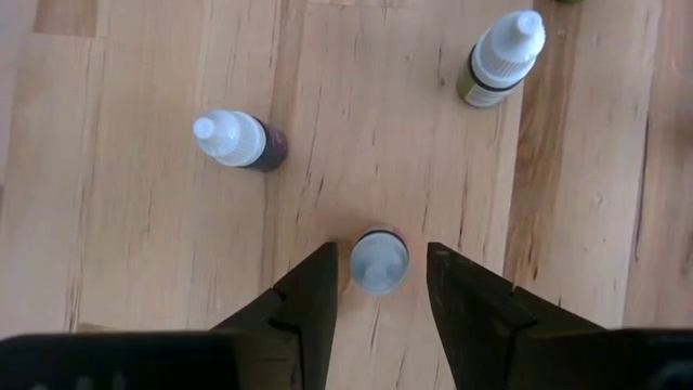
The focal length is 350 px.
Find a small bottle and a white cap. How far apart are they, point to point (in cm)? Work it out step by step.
Small bottle: at (506, 50), depth ~ 9.4 cm
White cap: at (379, 254), depth ~ 10.1 cm
Difference across the image ~ 6.5 cm
Depth difference = 10.1 - 9.4 = 0.7 cm
Total distance = sqrt(difference across the image**2 + depth difference**2) = sqrt(6.5**2 + 0.7**2) = 6.5 cm
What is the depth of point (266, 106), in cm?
14.4
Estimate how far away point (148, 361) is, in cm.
3.6
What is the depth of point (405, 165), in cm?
13.7
